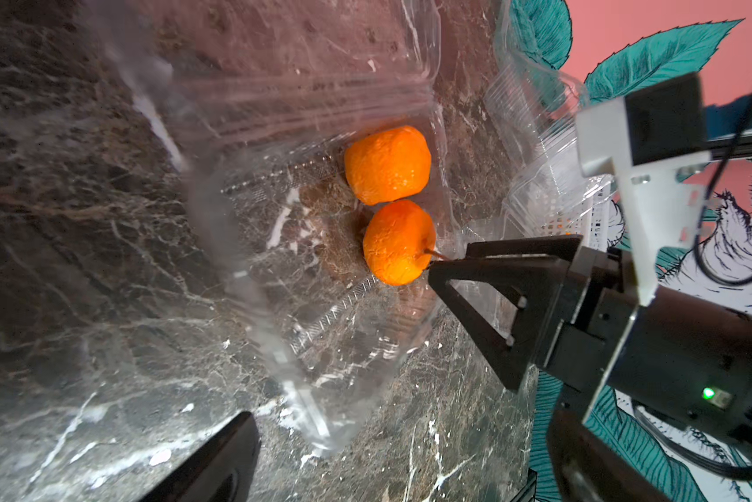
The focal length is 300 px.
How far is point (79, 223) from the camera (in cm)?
11.4
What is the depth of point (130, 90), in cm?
12.4
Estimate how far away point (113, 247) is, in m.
0.122
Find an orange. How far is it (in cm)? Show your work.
Position in the image: (388, 161)
Edge pixels: (347, 179), (430, 152)
Apparent size = √((430 - 347)² + (179 - 152)²) = 87 px
Real size ≈ 5.8 cm
Depth = focal length · real size / apparent size = 300 · 5.8 / 87 = 20.0 cm
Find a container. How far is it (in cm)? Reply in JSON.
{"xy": [273, 81], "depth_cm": 17.0}
